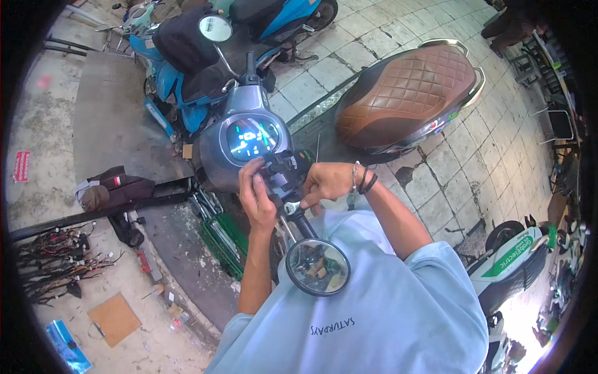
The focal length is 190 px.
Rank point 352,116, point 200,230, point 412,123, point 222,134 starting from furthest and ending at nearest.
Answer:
point 200,230, point 412,123, point 352,116, point 222,134

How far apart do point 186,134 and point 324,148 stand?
1505 mm

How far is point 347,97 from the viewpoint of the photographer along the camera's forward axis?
29.49 inches

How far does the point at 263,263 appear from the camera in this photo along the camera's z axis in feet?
1.332

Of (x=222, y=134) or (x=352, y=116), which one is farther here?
(x=352, y=116)

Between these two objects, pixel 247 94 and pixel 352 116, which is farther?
pixel 352 116

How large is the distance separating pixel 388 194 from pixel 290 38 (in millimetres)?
1450

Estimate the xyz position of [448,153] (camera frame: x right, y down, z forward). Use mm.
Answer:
(1249, -269, 1251)

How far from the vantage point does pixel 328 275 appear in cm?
26.6

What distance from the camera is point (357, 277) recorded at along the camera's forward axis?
0.293m

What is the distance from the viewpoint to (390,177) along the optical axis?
54.38 inches

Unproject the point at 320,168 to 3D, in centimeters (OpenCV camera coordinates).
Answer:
(3.9, -3.3, 38.0)

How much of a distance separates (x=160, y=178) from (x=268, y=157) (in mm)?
1593

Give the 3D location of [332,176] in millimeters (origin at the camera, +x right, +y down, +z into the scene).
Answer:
(62, -17, 367)

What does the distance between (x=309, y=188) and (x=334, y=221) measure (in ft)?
0.589

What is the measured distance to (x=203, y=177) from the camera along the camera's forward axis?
1739 mm

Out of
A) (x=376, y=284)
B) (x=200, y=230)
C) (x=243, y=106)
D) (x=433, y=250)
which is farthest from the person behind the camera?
(x=200, y=230)

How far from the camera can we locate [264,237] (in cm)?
40.4

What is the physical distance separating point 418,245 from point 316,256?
22.2 cm

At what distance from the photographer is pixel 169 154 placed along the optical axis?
63.72 inches

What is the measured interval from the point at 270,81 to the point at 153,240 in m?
1.512

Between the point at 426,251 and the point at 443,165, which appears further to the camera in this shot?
the point at 443,165

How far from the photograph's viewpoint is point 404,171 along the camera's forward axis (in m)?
1.385
